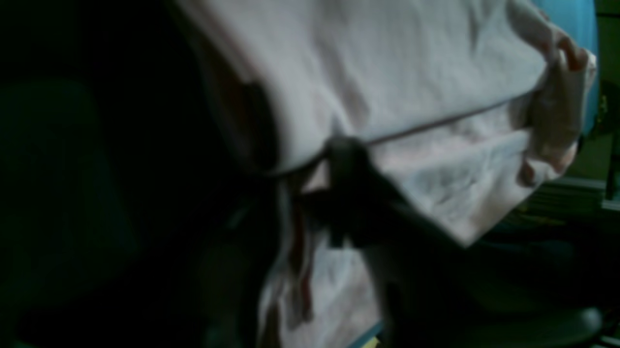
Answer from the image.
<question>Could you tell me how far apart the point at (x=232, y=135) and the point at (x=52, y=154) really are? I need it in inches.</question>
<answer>2.0 inches.</answer>
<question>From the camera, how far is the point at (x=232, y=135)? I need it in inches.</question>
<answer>3.8 inches.</answer>
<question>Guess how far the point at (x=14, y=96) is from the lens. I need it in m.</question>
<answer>0.068 metres.</answer>
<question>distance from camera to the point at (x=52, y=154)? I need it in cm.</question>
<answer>7.5 centimetres.</answer>
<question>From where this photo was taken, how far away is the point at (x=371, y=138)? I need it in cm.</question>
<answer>13.9 centimetres.</answer>
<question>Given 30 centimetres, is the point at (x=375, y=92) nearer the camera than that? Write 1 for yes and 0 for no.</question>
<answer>1</answer>
